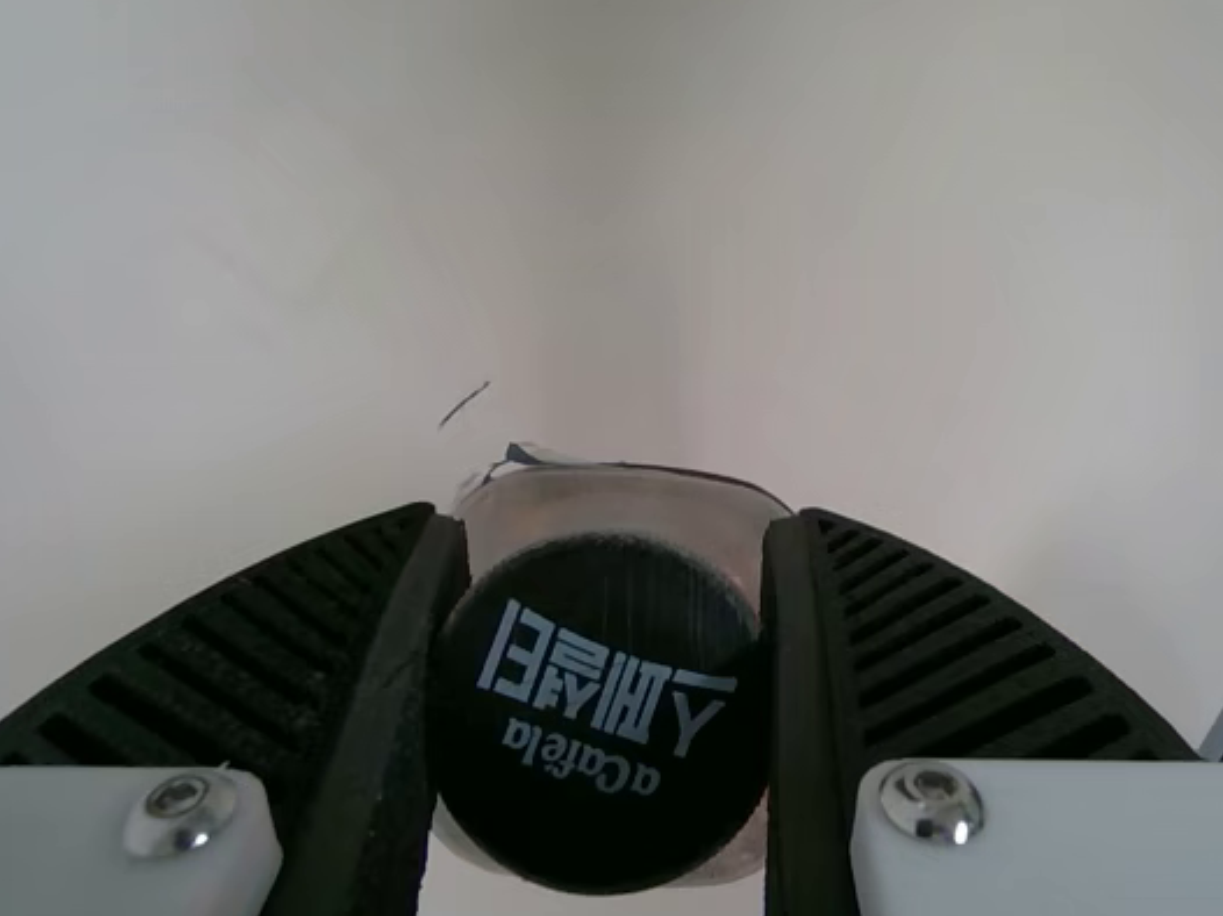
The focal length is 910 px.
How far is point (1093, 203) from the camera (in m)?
0.34
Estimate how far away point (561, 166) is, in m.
0.33
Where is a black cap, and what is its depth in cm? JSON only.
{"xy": [598, 673], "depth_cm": 10.3}
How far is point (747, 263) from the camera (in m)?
0.33
